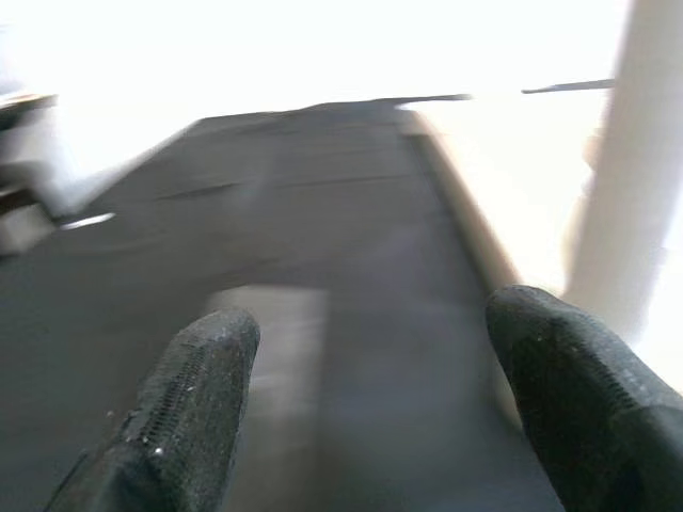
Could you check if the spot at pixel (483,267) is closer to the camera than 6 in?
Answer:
no
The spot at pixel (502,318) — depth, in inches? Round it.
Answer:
Maybe 4 in.
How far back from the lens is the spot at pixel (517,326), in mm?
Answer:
Maybe 87 mm.
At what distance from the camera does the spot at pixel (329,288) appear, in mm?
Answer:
280 mm, roughly.
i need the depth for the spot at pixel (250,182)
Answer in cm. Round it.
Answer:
It's roughly 47 cm from the lens.
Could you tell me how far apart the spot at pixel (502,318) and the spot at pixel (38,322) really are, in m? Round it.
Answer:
approx 0.28 m
